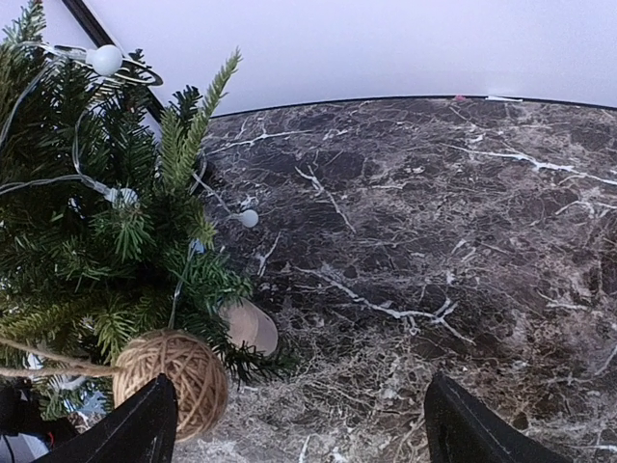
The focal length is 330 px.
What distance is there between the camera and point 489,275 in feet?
1.020

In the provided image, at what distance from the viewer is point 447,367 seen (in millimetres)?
278

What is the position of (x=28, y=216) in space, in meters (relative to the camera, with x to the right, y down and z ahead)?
(-0.145, -0.008, 0.135)

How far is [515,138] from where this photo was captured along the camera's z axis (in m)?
0.389

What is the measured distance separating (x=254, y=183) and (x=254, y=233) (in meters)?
0.104

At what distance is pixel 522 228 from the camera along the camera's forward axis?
0.321 meters

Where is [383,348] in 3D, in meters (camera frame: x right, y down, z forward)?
(0.085, 0.118, 0.315)

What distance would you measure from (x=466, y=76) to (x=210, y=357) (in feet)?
1.848

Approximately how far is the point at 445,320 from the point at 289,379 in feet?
0.576

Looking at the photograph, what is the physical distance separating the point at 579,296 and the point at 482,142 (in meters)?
0.251

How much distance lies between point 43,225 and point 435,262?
356 millimetres

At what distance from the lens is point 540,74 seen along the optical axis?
1.307 feet

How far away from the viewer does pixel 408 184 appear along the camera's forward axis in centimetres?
41.8

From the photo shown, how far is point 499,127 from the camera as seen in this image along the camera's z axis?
41.0cm

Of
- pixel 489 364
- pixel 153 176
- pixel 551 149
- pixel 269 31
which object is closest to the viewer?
pixel 153 176

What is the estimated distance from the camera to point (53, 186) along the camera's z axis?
0.152 m

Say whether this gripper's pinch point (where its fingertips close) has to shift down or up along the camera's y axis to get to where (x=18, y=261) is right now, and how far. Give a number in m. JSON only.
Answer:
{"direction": "up", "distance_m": 0.037}

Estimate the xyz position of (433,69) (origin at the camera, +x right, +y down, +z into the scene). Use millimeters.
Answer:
(228, -276, 486)

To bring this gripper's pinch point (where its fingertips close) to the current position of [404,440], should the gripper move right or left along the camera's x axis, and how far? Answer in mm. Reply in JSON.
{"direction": "right", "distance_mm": 97}

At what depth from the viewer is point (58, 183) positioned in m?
0.156

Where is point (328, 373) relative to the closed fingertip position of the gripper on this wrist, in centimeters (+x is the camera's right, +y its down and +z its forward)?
(2.9, 9.5, 22.8)

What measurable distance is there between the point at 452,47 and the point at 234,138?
445mm

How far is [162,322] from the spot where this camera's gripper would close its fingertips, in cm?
11.4

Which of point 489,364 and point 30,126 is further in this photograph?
point 489,364

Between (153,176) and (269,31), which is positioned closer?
(153,176)

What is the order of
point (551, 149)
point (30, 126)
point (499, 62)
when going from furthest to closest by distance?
point (499, 62)
point (551, 149)
point (30, 126)

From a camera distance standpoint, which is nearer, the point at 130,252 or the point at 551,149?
the point at 130,252
